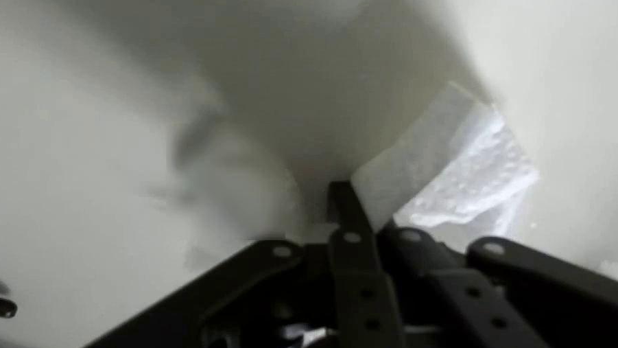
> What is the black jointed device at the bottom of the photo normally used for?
Gripping and picking things up
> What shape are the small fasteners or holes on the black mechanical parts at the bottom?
Round
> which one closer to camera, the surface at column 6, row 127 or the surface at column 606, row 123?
The surface at column 6, row 127
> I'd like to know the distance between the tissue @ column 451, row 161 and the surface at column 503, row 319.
Around 66mm
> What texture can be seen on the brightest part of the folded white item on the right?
It has a bumpy, dimpled texture.
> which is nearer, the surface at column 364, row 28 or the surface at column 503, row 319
The surface at column 503, row 319
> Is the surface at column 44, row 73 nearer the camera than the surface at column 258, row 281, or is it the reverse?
The surface at column 258, row 281
